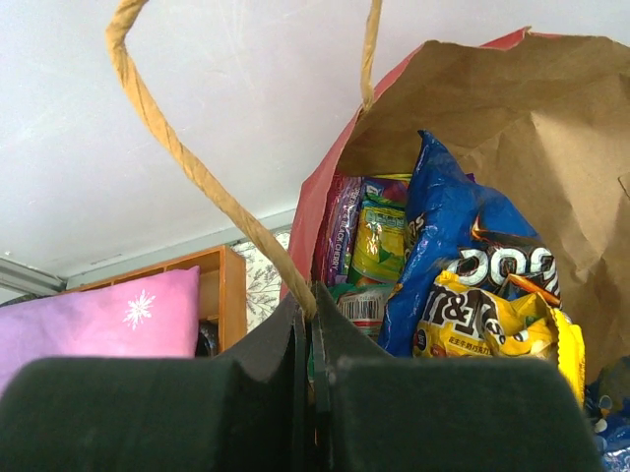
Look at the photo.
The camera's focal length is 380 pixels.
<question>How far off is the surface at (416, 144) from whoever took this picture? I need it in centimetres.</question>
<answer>29.2 cm</answer>
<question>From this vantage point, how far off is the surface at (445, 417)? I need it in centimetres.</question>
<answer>3.1 cm</answer>
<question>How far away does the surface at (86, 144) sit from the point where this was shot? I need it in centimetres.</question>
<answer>37.1 cm</answer>
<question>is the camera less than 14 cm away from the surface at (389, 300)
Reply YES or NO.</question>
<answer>NO</answer>
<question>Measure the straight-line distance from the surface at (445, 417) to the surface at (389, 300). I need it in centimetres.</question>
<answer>18.6 cm</answer>
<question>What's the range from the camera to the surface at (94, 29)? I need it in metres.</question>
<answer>0.277 m</answer>
